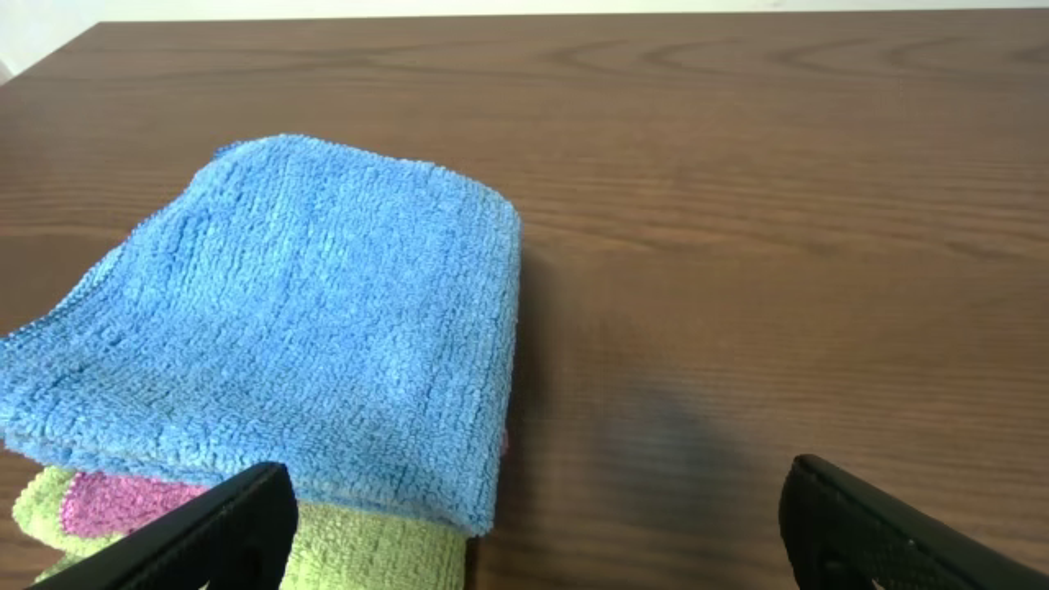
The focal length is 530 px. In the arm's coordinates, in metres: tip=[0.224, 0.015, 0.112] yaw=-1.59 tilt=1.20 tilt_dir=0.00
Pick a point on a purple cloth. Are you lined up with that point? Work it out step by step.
Purple cloth: at (115, 502)
Where the gripper would land if it went straight down: below the picture
Gap right in the picture ≈ -0.128 m
Gap up in the picture ≈ 0.023 m
Picture right, in the arm's axes = (cos(yaw), sin(yaw)) = (cos(-1.59), sin(-1.59)) = (-0.019, -1.000)
Picture up, in the arm's axes = (-sin(yaw), cos(yaw)) = (1.000, -0.019)
Move = gap right * picture right + gap up * picture up = -0.128 * (-0.019, -1.000) + 0.023 * (1.000, -0.019) = (0.025, 0.128) m
New position = tip + move = (0.224, 0.015) + (0.025, 0.128) = (0.249, 0.143) m
Length of the move = sqrt(0.025^2 + 0.128^2) = 0.130 m
Lined up (within 0.02 m)? 0.130 >= 0.02, so no
